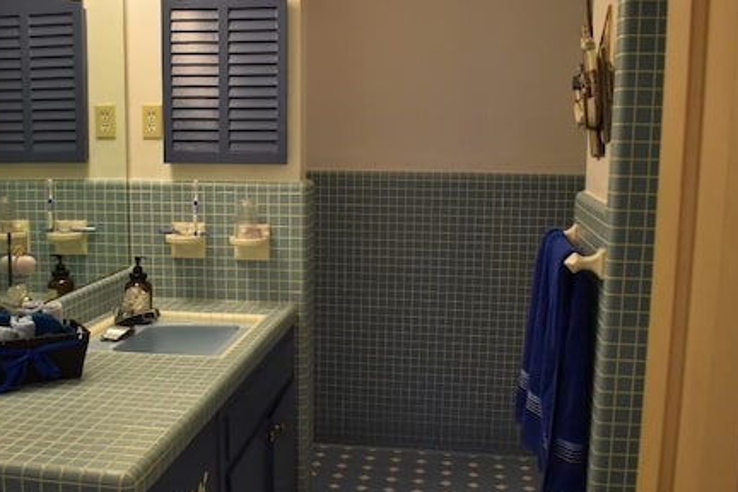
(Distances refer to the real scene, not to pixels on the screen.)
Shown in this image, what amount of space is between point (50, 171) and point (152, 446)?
47.3 inches

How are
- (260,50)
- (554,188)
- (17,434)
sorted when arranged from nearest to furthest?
(17,434) < (260,50) < (554,188)

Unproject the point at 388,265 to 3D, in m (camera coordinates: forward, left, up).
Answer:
(3.81, -0.08, -0.09)

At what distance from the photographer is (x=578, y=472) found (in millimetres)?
2091

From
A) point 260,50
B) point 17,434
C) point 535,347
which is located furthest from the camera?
point 260,50

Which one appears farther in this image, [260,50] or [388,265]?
[388,265]

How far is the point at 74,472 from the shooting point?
1495 mm

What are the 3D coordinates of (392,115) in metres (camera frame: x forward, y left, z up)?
(3.75, -0.10, 0.56)

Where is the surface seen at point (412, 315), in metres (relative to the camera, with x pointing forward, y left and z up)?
(3.83, -0.19, -0.30)

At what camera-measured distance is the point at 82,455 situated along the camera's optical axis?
5.13 feet

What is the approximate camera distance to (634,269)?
1838mm

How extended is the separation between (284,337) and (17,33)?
1194 millimetres

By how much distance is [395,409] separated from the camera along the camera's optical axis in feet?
12.8

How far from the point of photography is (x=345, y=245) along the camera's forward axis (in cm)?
382

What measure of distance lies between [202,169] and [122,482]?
1594mm

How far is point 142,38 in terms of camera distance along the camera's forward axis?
2.88m

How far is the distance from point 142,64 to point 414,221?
4.56 ft

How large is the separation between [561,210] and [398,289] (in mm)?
758

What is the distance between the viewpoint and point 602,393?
6.18ft

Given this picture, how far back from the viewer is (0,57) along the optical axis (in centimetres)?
227

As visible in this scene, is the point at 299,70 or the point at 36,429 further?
the point at 299,70

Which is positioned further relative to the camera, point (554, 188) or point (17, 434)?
point (554, 188)

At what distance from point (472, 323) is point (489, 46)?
1.17m
